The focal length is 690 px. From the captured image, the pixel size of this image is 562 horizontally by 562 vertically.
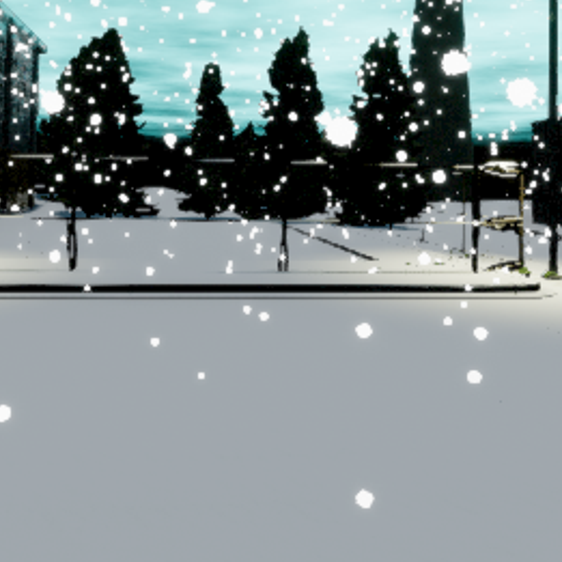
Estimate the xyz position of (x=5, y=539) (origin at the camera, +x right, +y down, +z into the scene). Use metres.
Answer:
(-1.98, 1.79, 5.31)

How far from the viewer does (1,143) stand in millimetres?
54199

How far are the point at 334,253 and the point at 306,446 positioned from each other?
19.3m

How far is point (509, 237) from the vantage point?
1510 inches

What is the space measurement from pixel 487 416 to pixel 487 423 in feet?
0.80

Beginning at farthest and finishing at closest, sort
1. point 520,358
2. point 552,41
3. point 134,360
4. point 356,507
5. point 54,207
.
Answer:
point 54,207 > point 552,41 > point 520,358 > point 134,360 > point 356,507

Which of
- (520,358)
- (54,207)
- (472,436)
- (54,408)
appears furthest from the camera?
(54,207)

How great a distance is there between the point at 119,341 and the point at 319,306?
5061mm

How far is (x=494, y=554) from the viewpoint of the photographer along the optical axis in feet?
17.4

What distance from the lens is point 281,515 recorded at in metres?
5.79

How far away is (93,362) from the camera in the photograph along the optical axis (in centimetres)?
1017

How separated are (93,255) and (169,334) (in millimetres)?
12424

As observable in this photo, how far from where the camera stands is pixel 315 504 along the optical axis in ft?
19.6

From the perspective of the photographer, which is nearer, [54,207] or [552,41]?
[552,41]

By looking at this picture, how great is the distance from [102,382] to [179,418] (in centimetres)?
177

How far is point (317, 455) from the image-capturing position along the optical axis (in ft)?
23.0

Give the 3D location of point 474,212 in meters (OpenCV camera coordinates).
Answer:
(5.47, -2.07, 19.55)

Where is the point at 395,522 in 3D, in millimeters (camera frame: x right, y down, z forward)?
(875, 1792, 5763)

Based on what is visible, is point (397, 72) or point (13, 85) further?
point (13, 85)

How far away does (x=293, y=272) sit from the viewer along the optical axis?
61.8 feet

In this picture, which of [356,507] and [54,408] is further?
[54,408]

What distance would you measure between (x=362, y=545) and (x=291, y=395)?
141 inches

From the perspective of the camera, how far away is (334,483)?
6406 mm
